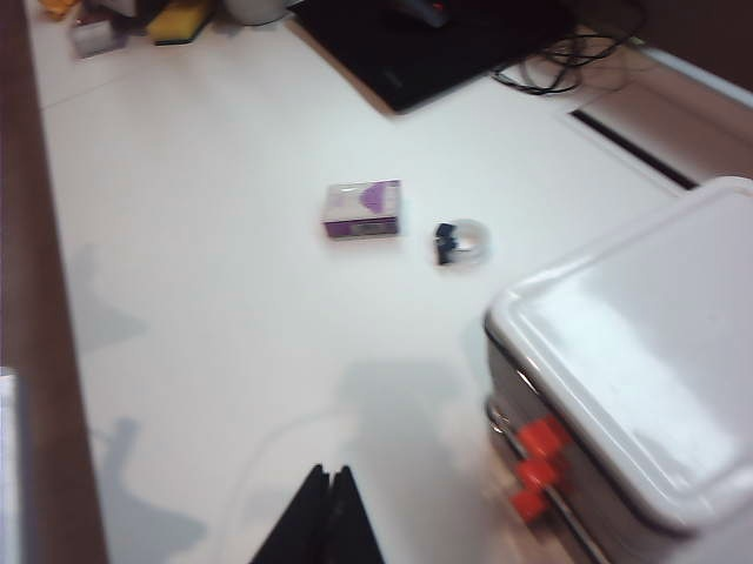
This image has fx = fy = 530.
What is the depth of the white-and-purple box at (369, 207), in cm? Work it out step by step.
Real span ~ 7.9 cm
Endpoints: (324, 211), (398, 206)
Span in the image = sqrt((398 - 324)**2 + (211 - 206)**2) = 74 px
Depth = focal length * real span / span in the image = 530 * 7.9 / 74 = 56.6 cm
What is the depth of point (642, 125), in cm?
62.7
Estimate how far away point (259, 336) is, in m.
0.50
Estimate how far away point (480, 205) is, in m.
0.58
